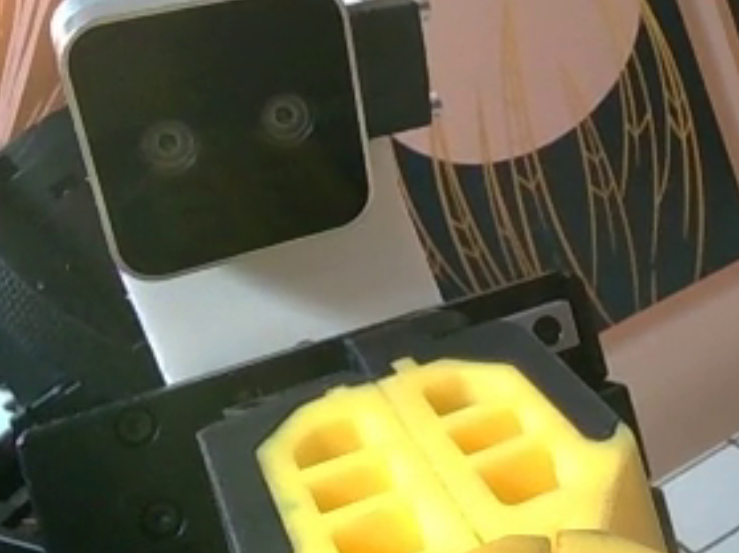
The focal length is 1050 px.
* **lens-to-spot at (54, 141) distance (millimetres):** 240
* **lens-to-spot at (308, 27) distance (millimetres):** 160
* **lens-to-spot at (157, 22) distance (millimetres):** 153
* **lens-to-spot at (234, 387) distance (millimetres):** 172
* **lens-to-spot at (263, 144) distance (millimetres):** 165
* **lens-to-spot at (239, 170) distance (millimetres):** 165
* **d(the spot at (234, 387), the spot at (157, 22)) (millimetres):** 58
